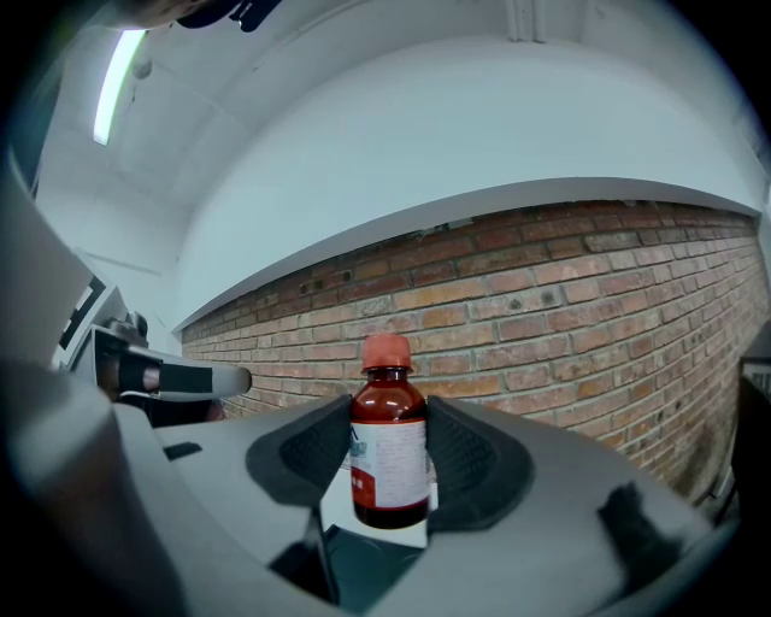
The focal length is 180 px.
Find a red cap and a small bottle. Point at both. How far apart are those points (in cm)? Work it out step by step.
Red cap: at (387, 350), depth: about 10.3 cm
Small bottle: at (389, 445), depth: about 8.3 cm
Gap across the image: about 4.8 cm
Depth gap = 10.3 - 8.3 = 2.0 cm
Straight-line distance = sqrt(gap across the image^2 + depth gap^2) = sqrt(4.8^2 + 2.0^2) = 5.2 cm
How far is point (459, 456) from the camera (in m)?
0.063
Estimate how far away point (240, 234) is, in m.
0.661
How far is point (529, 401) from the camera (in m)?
0.334
